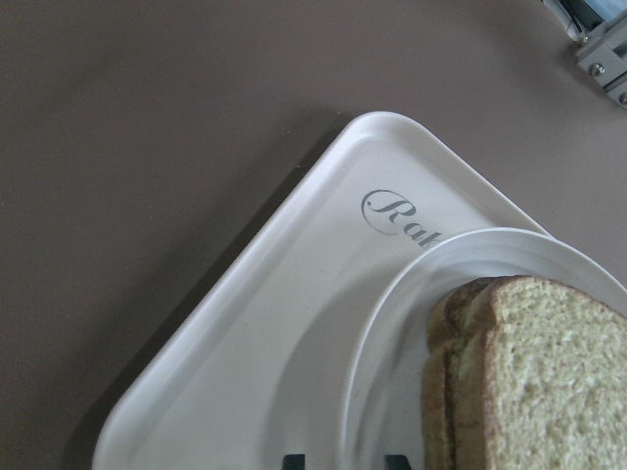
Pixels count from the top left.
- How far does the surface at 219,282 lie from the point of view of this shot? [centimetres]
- Roughly 17.7 cm.
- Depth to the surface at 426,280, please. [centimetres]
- The camera is 21.5 cm from the surface at 426,280.
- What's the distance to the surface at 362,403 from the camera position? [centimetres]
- About 18.9 cm.
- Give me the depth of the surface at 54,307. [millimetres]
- It's roughly 162 mm from the lens.
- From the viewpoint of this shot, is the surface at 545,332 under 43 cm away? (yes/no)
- yes
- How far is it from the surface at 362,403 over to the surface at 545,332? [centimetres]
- Roughly 7.9 cm.
